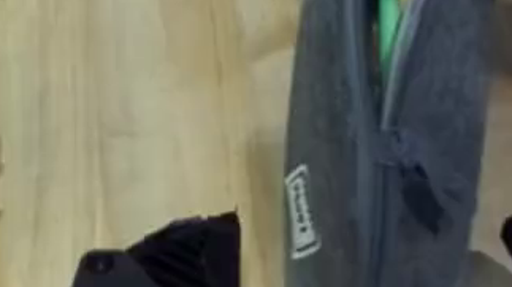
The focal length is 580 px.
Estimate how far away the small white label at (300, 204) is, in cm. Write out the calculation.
True size: about 3.7 cm
Edges: (297, 169), (306, 255)
Size in the image = sqrt((306 - 297)^2 + (255 - 169)^2) = 86 px
Distance = focal length * true size / size in the image = 580 * 3.7 / 86 = 25.0 cm
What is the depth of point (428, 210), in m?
0.205
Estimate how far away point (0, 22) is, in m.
0.361
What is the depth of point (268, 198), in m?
0.293
